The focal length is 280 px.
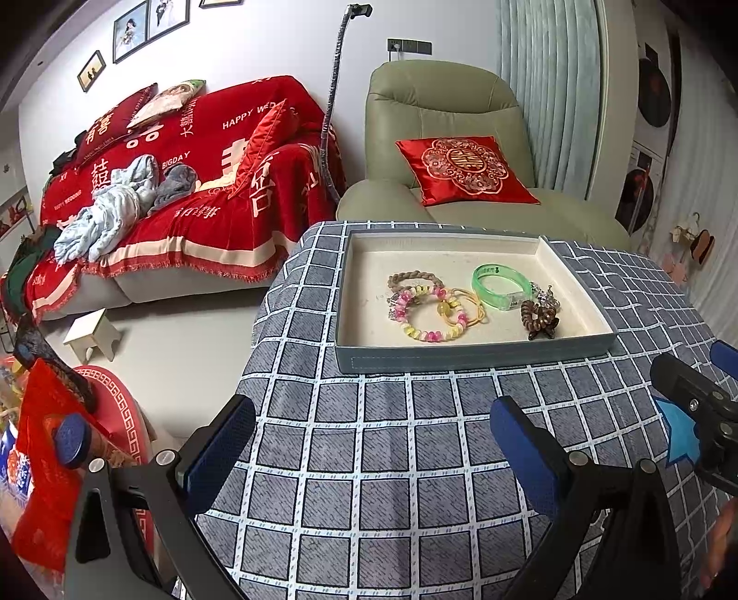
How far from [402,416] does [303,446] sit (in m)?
0.080

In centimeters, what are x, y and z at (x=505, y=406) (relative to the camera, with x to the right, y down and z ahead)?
(4.7, 3.2, 8.9)

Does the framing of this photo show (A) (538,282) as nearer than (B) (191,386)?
Yes

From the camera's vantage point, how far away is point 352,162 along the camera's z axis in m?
1.457

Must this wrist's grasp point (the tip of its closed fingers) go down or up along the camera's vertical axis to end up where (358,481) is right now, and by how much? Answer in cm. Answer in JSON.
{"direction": "down", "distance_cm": 8.1}

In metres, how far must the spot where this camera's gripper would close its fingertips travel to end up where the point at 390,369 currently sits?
0.110

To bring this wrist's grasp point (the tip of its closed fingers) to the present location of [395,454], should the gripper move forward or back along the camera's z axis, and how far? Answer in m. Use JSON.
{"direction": "forward", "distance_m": 0.058}

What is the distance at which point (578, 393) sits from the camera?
21.1 cm

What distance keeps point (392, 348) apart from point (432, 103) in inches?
48.38

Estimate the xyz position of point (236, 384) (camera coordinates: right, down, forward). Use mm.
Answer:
(-478, 241, 901)

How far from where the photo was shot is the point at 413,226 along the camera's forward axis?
17.79 inches

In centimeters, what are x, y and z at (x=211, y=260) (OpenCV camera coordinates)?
(-55.7, -19.2, 86.4)

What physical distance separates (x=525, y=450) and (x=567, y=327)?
26.9cm

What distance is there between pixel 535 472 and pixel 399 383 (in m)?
0.176

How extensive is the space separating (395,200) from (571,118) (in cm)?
94.5

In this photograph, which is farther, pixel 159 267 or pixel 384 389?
pixel 159 267

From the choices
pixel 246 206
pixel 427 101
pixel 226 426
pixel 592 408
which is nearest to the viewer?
pixel 226 426

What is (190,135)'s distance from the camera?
1.050 meters

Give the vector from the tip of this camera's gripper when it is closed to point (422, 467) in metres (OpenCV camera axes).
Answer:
(0.036, 0.073, 0.049)

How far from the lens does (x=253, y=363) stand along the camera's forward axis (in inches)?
9.86

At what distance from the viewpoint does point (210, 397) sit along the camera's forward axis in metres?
0.858

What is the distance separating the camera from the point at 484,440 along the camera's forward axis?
0.191 meters

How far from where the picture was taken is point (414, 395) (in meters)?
0.225

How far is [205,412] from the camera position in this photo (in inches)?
32.05

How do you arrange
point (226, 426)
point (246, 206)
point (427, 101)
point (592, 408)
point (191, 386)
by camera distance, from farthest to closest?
1. point (427, 101)
2. point (191, 386)
3. point (246, 206)
4. point (592, 408)
5. point (226, 426)

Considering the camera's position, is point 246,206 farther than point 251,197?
Yes

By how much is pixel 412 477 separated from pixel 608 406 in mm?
203
